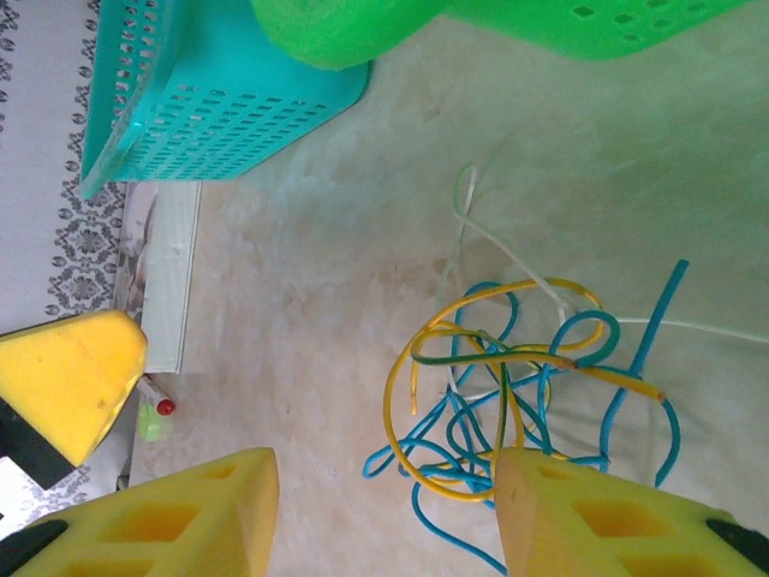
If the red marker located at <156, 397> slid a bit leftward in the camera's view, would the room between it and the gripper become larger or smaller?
larger
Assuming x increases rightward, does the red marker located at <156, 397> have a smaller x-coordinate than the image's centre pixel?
yes
